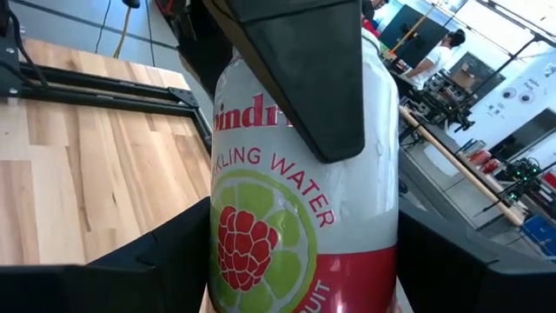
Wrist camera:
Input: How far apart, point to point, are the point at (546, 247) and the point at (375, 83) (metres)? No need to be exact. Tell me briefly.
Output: Between the point at (546, 247) and the point at (375, 83), the distance is 4.8 m.
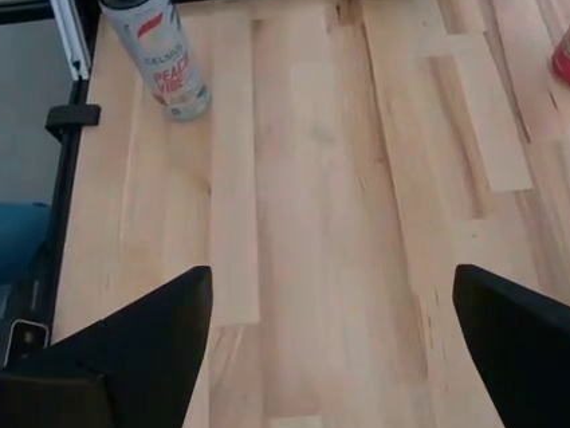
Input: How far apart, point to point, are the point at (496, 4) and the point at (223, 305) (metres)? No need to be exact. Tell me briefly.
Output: Between the point at (496, 4) and the point at (223, 305), the distance is 0.5 m.
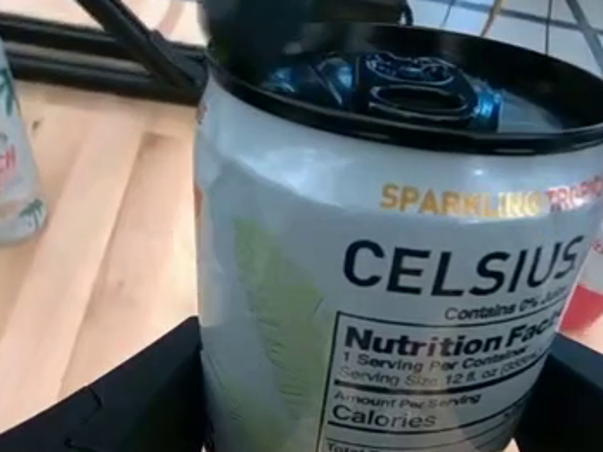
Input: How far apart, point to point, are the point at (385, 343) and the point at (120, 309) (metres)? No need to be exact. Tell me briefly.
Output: Between the point at (385, 343) and the point at (120, 309), the distance is 0.4 m.
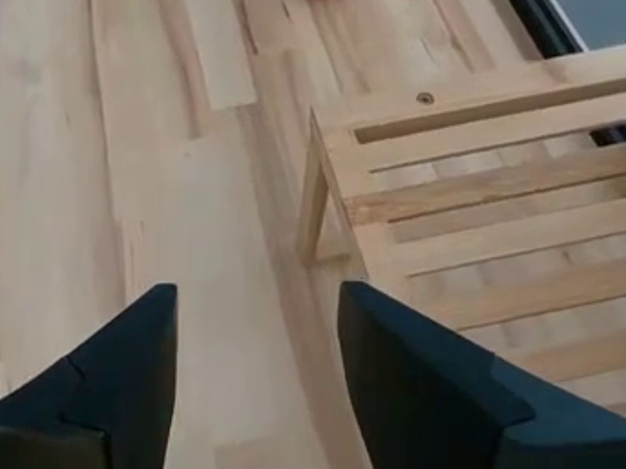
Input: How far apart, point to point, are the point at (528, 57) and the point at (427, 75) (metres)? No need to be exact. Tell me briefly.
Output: Between the point at (528, 57) and the point at (427, 75), the distance is 0.1 m.
